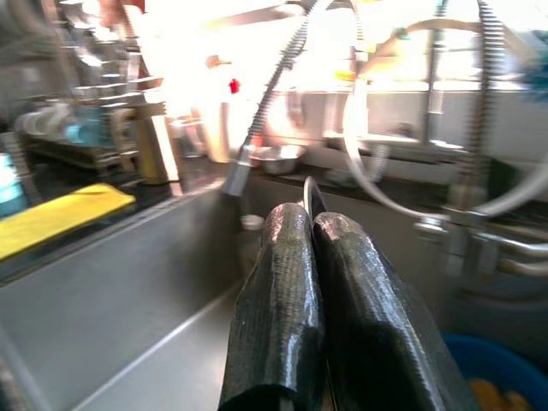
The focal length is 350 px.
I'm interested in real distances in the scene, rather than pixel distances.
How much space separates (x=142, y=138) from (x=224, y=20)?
10.29 inches

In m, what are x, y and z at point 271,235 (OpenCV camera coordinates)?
(-0.001, 0.008, 0.076)

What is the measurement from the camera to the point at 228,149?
2.035 ft

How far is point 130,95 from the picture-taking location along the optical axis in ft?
1.920

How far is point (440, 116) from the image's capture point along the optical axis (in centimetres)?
40.8

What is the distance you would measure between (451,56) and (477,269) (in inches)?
10.02

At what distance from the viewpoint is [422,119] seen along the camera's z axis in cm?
41.0

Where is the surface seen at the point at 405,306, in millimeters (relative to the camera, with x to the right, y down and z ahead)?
(23, 18, 59)

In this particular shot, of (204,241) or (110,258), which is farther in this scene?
(204,241)

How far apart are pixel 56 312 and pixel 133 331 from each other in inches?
4.82

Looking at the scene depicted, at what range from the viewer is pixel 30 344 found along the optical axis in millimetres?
428

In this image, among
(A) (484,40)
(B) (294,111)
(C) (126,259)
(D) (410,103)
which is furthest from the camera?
(B) (294,111)

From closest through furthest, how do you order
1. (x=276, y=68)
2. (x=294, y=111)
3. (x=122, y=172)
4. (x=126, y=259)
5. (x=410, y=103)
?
1. (x=276, y=68)
2. (x=410, y=103)
3. (x=126, y=259)
4. (x=294, y=111)
5. (x=122, y=172)

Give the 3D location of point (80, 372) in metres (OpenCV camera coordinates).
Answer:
(-0.274, 0.242, 0.480)

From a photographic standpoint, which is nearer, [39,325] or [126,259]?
[39,325]

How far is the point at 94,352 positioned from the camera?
49.1 centimetres

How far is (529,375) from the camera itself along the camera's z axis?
1.309 ft

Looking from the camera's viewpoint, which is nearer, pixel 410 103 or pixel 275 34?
pixel 410 103

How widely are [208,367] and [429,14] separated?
559 mm

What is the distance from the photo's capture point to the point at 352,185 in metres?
0.496

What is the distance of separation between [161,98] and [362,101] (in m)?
0.335

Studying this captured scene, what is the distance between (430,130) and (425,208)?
95mm

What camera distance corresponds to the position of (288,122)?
61.4 cm
